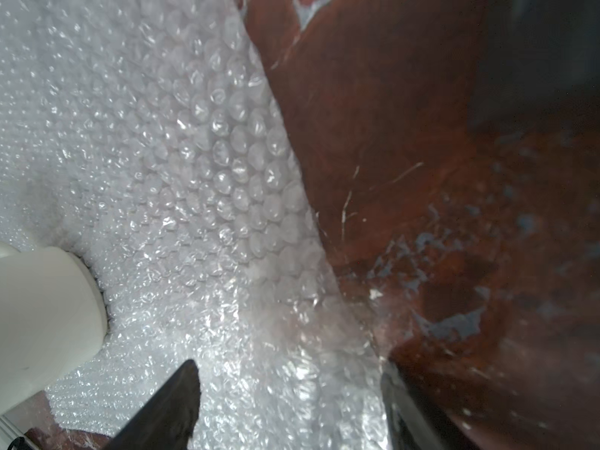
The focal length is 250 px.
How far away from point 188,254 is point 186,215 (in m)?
0.019

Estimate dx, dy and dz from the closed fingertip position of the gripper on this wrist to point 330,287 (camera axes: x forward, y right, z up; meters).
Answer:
(0.004, 0.016, 0.028)

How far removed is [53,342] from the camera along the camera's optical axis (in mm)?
145

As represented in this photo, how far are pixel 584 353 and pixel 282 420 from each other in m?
0.118

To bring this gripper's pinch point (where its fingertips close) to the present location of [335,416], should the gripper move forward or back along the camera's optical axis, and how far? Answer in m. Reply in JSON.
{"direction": "forward", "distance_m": 0.018}

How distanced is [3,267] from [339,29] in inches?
8.42

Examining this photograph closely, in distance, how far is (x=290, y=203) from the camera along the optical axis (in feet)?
0.320

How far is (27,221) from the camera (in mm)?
196

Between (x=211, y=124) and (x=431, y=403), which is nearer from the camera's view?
(x=431, y=403)

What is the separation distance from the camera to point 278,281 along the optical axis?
108mm

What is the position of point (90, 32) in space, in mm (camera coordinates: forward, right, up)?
(120, -104, 88)

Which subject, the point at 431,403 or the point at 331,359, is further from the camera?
the point at 331,359

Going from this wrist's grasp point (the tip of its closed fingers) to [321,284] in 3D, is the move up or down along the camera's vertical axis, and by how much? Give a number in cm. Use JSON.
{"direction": "up", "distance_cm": 2.9}

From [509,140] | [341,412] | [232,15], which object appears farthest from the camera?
[341,412]

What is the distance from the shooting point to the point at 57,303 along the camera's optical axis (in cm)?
14.8

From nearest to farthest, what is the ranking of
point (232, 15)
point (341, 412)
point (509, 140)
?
point (509, 140) → point (232, 15) → point (341, 412)

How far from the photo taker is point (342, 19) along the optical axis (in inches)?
3.03

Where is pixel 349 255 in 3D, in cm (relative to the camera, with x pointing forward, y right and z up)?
(9.3, 1.8, -1.0)

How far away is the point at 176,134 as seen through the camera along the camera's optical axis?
4.43 inches

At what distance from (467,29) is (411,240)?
5.4 cm

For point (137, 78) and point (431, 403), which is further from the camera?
point (137, 78)

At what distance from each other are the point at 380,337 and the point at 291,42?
0.101 metres

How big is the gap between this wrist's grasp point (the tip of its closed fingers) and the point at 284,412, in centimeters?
4.7

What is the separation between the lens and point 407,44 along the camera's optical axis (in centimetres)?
7.2

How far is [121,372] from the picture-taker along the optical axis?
0.615ft

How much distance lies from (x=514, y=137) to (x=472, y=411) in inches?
3.25

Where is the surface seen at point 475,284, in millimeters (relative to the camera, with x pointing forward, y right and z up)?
(79, 53, -17)
